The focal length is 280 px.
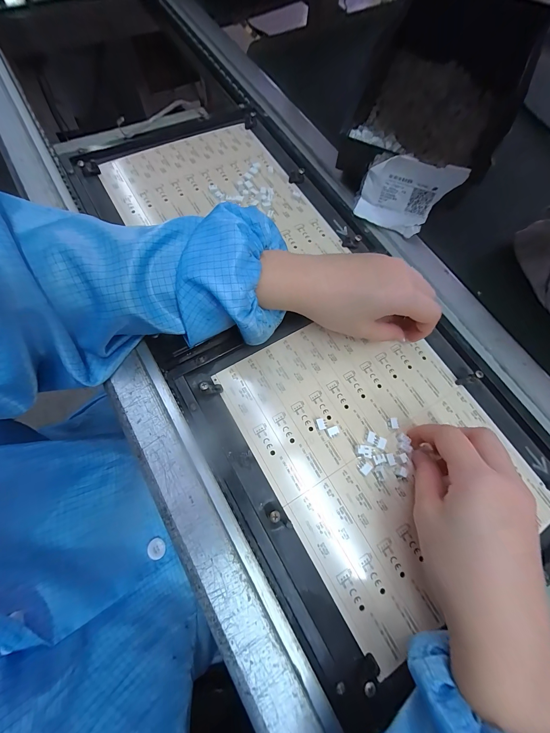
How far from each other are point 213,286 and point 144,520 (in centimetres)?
26.8

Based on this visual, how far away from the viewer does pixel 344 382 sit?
0.272 metres

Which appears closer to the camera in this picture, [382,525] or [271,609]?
[271,609]

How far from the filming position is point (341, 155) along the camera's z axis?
0.321m

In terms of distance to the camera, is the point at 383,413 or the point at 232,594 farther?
the point at 383,413

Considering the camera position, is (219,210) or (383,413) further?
(383,413)

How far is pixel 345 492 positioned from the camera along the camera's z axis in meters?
0.239

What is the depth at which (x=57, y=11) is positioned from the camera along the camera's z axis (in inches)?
19.29

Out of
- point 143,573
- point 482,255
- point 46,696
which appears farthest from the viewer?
point 482,255

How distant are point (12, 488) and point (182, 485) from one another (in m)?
0.119

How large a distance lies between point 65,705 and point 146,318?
261mm

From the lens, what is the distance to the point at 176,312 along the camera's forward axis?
0.740 feet

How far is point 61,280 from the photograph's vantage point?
199 mm

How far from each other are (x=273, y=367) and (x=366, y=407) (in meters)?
0.095

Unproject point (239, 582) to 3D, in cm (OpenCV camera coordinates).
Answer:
(-2.6, 15.7, 20.5)

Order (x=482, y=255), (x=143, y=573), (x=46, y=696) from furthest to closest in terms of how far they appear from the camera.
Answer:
(x=482, y=255) → (x=143, y=573) → (x=46, y=696)

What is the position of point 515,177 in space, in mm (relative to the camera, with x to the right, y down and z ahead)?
(321, -252, 376)

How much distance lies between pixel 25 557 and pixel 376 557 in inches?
10.53

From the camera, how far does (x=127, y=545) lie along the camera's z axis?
0.282 meters

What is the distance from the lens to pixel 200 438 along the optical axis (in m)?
0.245

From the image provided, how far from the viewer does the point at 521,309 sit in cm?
35.6

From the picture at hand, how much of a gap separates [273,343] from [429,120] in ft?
1.175

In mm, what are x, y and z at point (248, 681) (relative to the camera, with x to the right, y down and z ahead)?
(-17, 209, 187)
